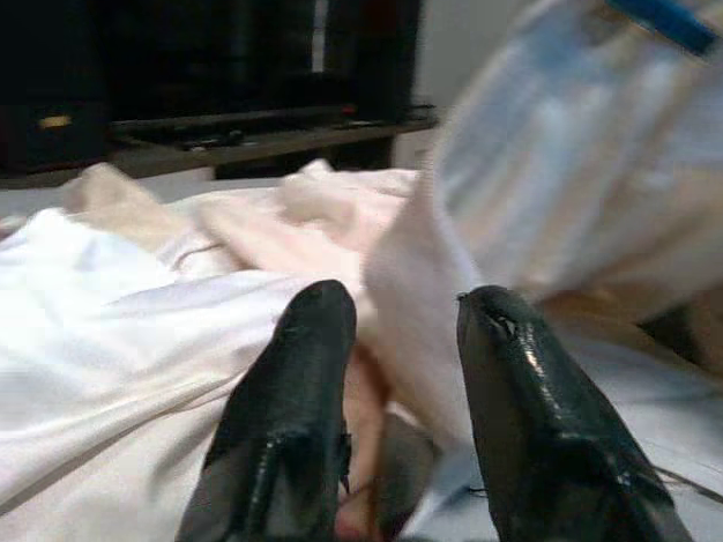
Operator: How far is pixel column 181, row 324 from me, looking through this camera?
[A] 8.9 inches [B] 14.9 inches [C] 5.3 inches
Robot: A
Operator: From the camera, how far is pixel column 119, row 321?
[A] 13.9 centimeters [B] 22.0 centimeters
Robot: B
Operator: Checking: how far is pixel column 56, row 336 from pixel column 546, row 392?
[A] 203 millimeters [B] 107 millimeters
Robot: A
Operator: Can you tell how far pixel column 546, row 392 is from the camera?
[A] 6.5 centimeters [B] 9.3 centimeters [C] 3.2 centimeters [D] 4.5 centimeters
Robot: A
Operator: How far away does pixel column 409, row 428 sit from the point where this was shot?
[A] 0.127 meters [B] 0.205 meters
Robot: B
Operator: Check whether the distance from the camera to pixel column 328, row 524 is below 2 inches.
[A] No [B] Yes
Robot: A
